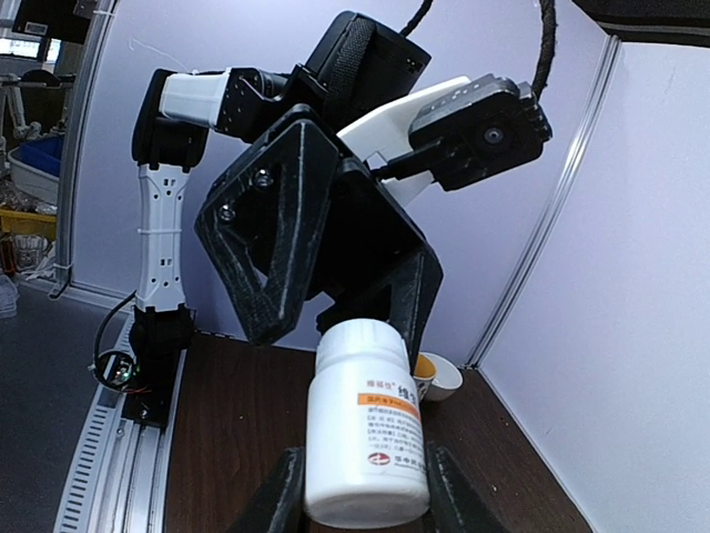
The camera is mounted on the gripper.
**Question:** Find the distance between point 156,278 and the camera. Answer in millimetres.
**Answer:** 443 mm.

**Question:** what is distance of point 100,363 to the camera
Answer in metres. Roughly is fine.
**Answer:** 0.49 m.

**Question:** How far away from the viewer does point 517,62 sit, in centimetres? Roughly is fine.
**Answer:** 66 cm.

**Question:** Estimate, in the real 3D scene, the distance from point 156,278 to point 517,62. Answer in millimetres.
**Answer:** 771 mm.

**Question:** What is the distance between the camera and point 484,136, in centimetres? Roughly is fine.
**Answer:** 14 cm.

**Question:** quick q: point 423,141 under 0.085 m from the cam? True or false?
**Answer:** False.

